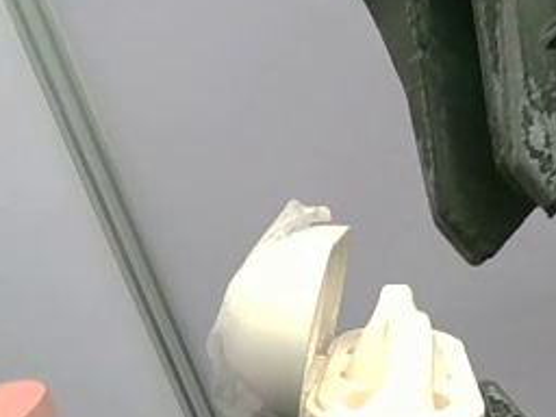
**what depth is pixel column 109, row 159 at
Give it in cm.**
Around 101.2cm.

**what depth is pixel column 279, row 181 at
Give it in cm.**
Around 92.3cm.

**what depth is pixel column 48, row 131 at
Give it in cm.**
Around 98.5cm.

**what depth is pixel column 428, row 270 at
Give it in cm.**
Around 87.1cm.

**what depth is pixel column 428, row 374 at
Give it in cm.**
Around 10.5cm.

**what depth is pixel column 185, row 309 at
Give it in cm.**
Around 102.7cm.

